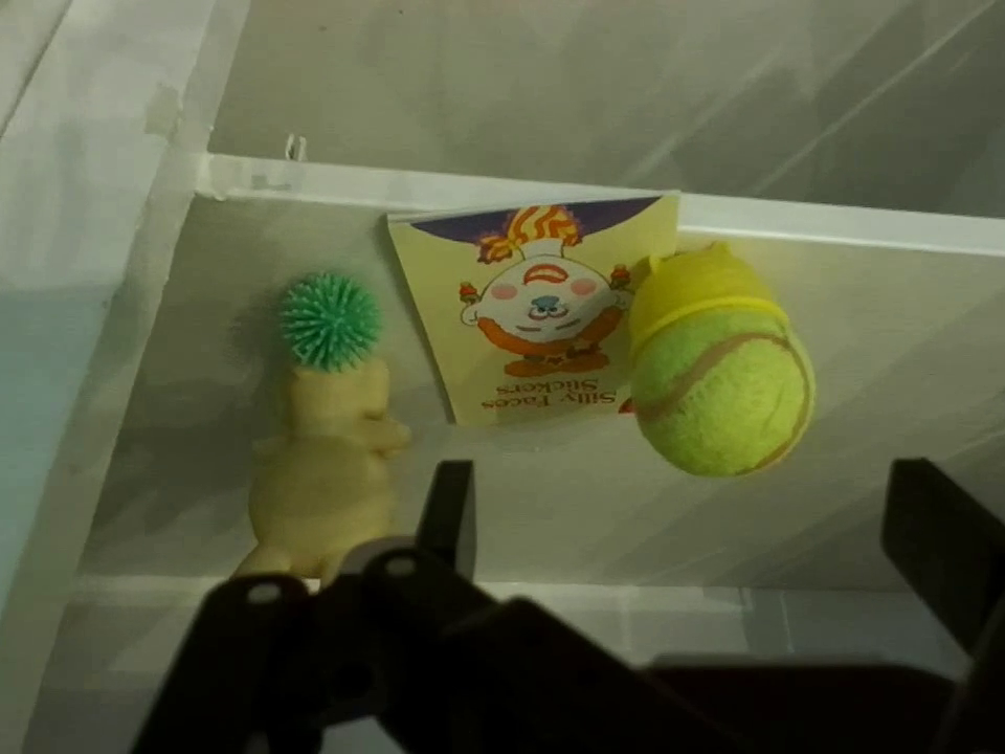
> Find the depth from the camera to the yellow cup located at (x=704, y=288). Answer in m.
Approximately 0.266m
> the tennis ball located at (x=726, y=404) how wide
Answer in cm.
Approximately 6.1cm
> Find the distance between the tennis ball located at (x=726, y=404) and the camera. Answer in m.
Approximately 0.249m
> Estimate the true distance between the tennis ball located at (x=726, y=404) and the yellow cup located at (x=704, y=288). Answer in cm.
Approximately 4.4cm
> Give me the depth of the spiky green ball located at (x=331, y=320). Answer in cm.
Approximately 27.8cm
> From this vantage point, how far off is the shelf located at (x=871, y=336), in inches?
Approximately 13.5in
